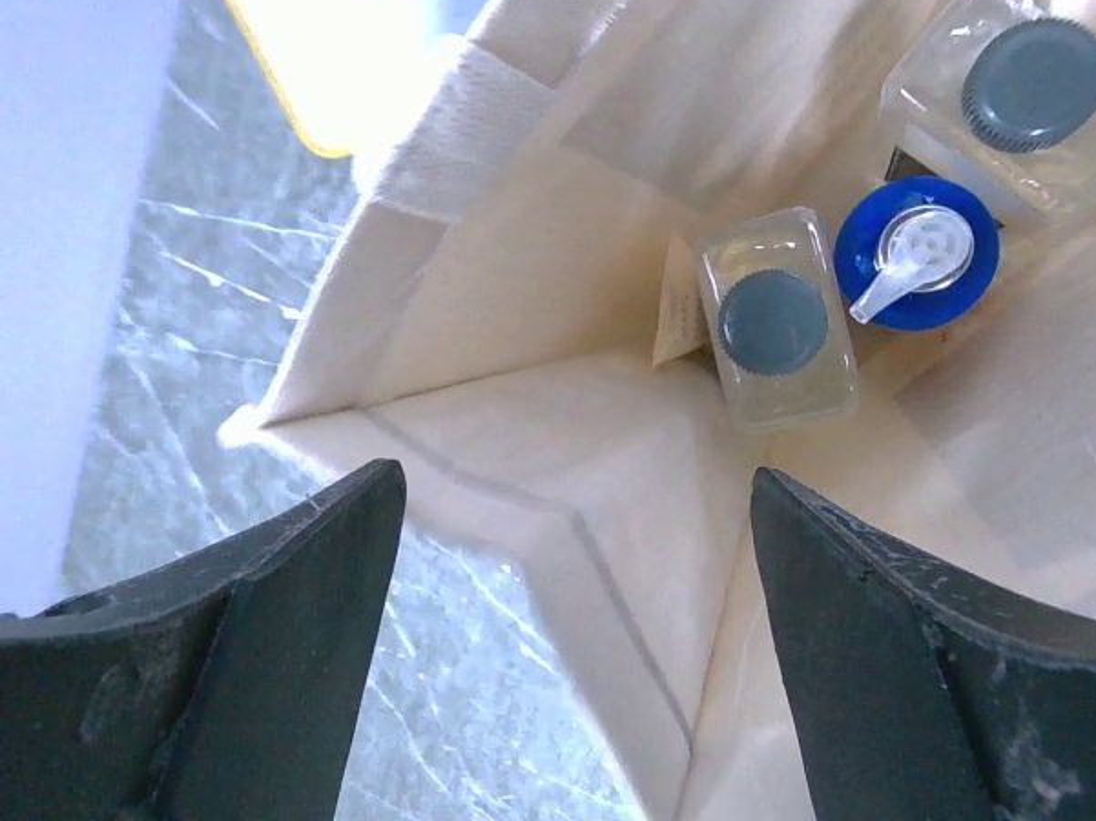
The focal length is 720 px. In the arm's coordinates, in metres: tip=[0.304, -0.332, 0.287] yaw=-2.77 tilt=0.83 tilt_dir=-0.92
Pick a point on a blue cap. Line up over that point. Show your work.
Blue cap: at (1034, 86)
Going straight down, the gripper lands at: (685, 416)
Error right in the picture ≈ 0.105 m
Error up in the picture ≈ 0.101 m
Picture right, in the arm's axes = (cos(yaw), sin(yaw)) = (cos(-2.77), sin(-2.77)) = (-0.932, -0.363)
Picture up, in the arm's axes = (-sin(yaw), cos(yaw)) = (0.363, -0.932)
Move = error right × picture right + error up × picture up = 0.105 × (-0.932, -0.363) + 0.101 × (0.363, -0.932) = (-0.061, -0.132) m
Goal = tip + move = (0.304, -0.332) + (-0.061, -0.132) = (0.243, -0.464) m
Length of the move = √((-0.061)² + (-0.132)²) = 0.145 m
Lined up already (within 0.02 m)? 0.145 ≥ 0.02, so no
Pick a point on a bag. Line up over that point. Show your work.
Bag: at (639, 95)
Going straight down, the gripper lands at: (685, 416)
Error right in the picture ≈ 0.000 m
Error up in the picture ≈ 0.092 m
Picture right, in the arm's axes = (cos(yaw), sin(yaw)) = (cos(-2.77), sin(-2.77)) = (-0.932, -0.363)
Picture up, in the arm's axes = (-sin(yaw), cos(yaw)) = (0.363, -0.932)
Move = error right × picture right + error up × picture up = 0.000 × (-0.932, -0.363) + 0.092 × (0.363, -0.932) = (0.033, -0.086) m
Goal = tip + move = (0.304, -0.332) + (0.033, -0.086) = (0.337, -0.418) m
Length of the move = √(0.033² + (-0.086)²) = 0.092 m
Lined up already (within 0.02 m)? 0.092 ≥ 0.02, so no
